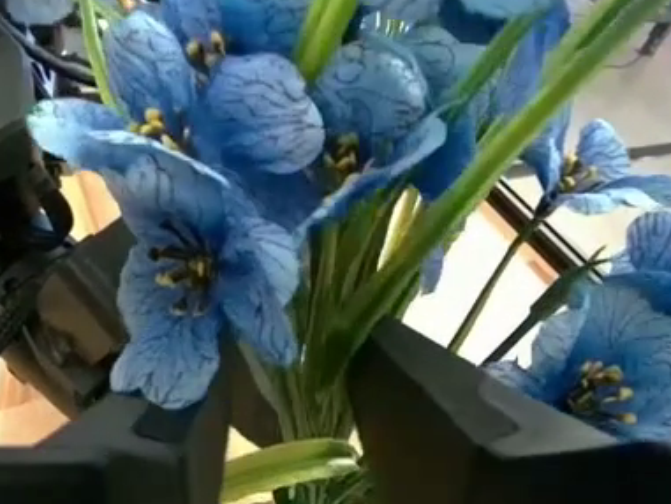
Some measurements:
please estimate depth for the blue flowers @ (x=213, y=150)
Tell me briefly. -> The distance from the camera to the blue flowers @ (x=213, y=150) is 0.08 m.
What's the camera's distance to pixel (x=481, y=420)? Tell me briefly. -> Relative to the camera, pixel (x=481, y=420) sits at a depth of 0.07 m.
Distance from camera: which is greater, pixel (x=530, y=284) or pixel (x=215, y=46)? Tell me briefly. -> Comparing pixel (x=530, y=284) with pixel (x=215, y=46), the object at greater depth is pixel (x=530, y=284).
